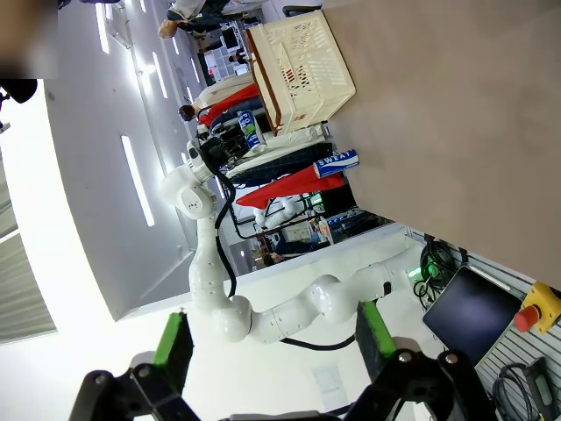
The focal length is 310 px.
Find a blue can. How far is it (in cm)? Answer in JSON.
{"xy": [337, 163], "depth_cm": 91.4}
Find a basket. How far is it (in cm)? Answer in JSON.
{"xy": [302, 61], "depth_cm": 70.1}
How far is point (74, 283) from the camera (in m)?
2.026
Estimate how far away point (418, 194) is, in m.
0.598
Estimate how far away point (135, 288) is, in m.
2.615
